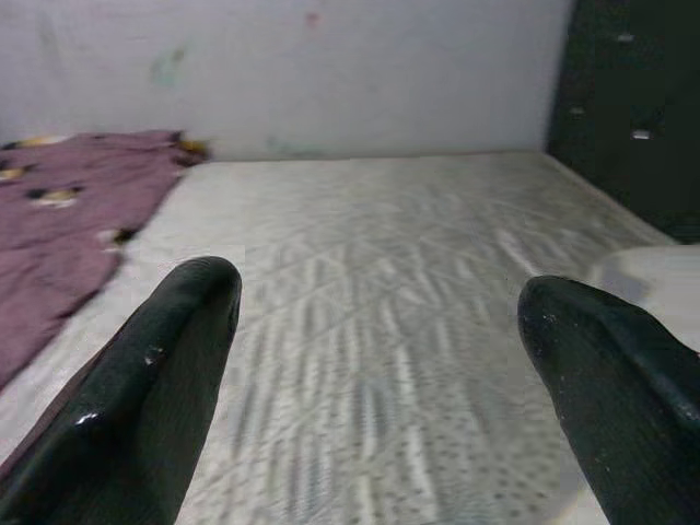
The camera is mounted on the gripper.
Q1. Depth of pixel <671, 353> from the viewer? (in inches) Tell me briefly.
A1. Pixel <671, 353> lies at roughly 2.5 inches from the camera.

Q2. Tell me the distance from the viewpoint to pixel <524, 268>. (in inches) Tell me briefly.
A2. Relative to the camera, pixel <524, 268> sits at a depth of 31.9 inches.

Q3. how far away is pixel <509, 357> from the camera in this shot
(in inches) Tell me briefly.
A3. In camera coordinates, pixel <509, 357> has a depth of 24.1 inches.

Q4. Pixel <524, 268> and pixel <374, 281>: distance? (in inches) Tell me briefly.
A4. The 3D distance between pixel <524, 268> and pixel <374, 281> comes to 10.9 inches.

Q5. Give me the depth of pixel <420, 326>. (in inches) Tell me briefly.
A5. Looking through the camera, pixel <420, 326> is about 26.4 inches away.

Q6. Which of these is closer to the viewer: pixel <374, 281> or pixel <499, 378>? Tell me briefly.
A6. Between pixel <374, 281> and pixel <499, 378>, the one that comes first in depth is pixel <499, 378>.

